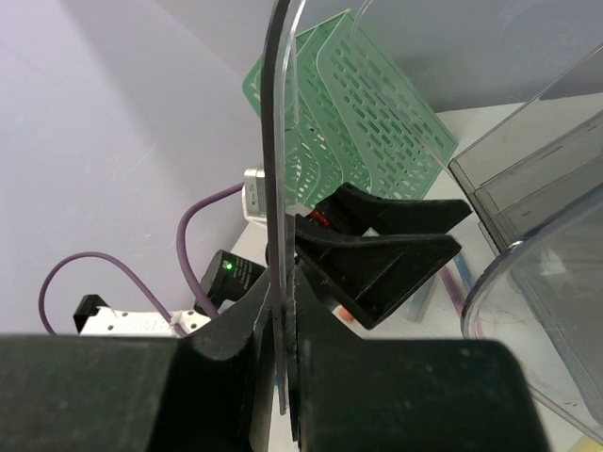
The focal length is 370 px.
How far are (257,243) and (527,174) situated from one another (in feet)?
2.08

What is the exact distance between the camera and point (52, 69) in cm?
79.8

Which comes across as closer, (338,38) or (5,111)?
(338,38)

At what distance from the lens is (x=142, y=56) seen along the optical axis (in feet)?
2.89

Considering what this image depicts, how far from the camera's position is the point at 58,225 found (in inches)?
33.67

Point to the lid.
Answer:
(273, 141)

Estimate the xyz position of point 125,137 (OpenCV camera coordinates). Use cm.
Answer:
(-43.0, -22.9, 89.5)

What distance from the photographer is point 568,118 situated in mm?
473

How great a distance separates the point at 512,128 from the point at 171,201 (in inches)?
31.12

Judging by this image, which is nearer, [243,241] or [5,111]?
[5,111]

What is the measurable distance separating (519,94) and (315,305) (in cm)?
59.7

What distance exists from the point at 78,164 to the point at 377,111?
71.2 cm

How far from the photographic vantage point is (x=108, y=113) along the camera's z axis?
34.15 inches

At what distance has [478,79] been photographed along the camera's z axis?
57.1cm

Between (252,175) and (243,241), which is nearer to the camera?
(252,175)

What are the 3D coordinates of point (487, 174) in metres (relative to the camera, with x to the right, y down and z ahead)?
(0.263, -0.081, 0.518)

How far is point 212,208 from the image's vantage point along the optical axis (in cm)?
103.5

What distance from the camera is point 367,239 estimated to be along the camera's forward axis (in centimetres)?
26.7
